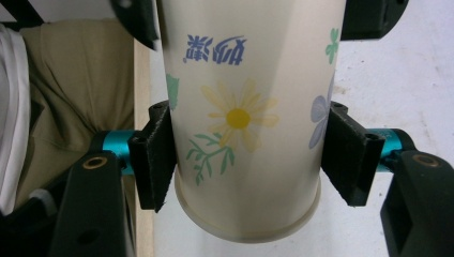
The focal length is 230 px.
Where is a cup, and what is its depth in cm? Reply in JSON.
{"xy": [250, 49], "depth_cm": 6.5}
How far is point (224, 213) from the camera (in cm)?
9.0
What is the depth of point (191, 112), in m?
0.079
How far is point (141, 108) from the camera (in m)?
0.207
